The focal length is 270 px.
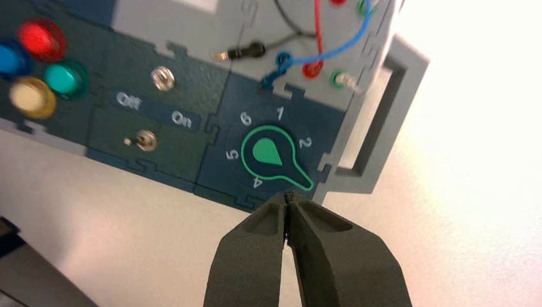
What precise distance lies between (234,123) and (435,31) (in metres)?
0.242

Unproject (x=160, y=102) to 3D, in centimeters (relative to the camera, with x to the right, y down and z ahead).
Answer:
(-9.1, -4.1, 22.6)

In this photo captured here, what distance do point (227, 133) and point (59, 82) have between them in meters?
0.140

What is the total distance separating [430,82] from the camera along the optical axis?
11.88 inches

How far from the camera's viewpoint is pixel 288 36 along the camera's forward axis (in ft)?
0.700

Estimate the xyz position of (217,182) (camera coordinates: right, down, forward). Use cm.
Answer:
(-4.6, 2.7, 23.8)

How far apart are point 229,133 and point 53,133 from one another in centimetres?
15.4

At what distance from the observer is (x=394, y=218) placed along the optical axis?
33.4 cm

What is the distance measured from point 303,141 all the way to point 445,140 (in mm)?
196

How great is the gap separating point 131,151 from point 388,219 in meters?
0.297

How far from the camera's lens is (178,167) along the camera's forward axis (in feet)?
0.775

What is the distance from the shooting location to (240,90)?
22.3 cm

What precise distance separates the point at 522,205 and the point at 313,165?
29.0 cm

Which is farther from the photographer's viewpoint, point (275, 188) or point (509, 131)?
point (509, 131)

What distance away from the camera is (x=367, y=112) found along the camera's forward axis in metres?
0.310

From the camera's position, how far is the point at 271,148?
21.0 centimetres

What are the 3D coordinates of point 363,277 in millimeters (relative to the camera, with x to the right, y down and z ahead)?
(24, 33, 70)

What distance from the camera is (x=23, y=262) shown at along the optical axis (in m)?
0.486

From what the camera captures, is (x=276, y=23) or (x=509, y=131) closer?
(x=276, y=23)

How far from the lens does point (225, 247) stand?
7.8 cm

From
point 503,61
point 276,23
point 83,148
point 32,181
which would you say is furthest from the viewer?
point 32,181

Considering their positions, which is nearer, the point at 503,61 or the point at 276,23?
the point at 276,23

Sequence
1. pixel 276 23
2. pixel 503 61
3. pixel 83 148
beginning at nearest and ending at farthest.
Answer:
pixel 276 23, pixel 83 148, pixel 503 61
